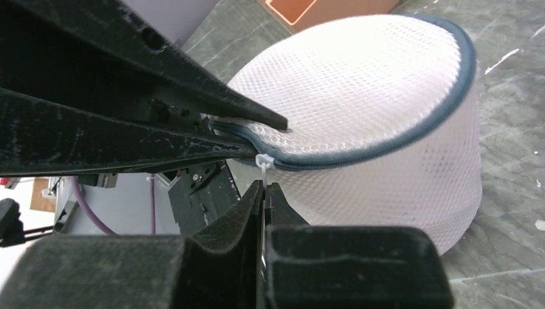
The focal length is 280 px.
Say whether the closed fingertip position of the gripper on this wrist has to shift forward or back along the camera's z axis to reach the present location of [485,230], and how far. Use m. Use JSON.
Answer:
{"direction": "forward", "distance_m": 0.065}

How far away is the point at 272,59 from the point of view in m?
0.183

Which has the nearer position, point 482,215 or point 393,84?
point 393,84

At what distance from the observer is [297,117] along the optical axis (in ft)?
0.488

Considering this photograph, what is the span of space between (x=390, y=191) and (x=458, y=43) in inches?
3.23

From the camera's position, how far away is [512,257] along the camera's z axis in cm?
20.0

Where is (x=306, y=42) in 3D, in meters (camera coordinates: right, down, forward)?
(0.019, -0.073, 0.183)

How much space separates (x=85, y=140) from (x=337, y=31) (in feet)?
0.498

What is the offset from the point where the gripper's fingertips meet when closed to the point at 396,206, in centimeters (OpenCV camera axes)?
(7.2, 1.1, 0.7)

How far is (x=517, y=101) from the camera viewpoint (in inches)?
8.98

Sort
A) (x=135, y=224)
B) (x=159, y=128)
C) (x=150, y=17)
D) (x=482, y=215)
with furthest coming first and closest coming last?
(x=150, y=17) > (x=135, y=224) > (x=482, y=215) > (x=159, y=128)

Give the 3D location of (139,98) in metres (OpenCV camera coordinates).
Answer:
(-0.060, -0.023, 0.119)

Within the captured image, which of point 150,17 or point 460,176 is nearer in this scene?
point 460,176

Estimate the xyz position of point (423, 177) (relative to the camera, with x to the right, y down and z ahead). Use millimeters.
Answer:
(80, 13, 151)

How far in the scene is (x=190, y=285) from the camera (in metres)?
0.035

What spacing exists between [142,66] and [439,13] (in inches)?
12.38

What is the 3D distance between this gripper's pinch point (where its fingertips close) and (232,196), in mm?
245

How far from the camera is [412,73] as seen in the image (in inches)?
5.36

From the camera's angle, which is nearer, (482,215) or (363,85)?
(363,85)

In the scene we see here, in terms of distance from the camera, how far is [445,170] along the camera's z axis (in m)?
0.154

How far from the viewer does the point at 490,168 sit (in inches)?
8.85

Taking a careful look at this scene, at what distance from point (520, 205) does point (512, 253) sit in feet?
0.117

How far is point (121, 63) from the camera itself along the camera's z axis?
3.77 inches

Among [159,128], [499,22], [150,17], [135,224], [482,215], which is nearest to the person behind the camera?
[159,128]

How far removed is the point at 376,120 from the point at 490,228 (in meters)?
0.161

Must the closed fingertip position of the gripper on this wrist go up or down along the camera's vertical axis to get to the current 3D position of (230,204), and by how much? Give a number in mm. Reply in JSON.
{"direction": "down", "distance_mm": 51}

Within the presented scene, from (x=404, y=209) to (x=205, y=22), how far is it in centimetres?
58.2
